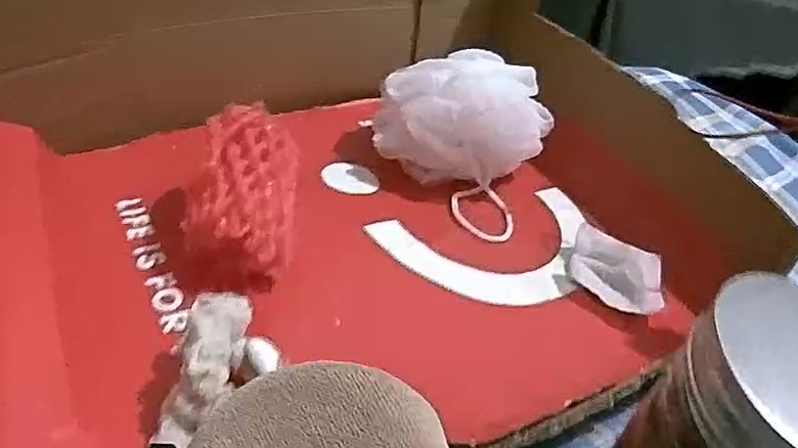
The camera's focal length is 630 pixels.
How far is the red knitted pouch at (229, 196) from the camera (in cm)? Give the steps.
True size ≈ 4.9 cm
Edge pixels: (181, 192), (296, 202)
Apparent size = √((296 − 181)² + (202 − 192)²) = 115 px
Distance from the camera = focal length × true size / apparent size = 630 × 4.9 / 115 = 26.8 cm
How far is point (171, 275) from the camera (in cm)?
27.5
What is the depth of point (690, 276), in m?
0.29
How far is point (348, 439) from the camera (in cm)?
10.7
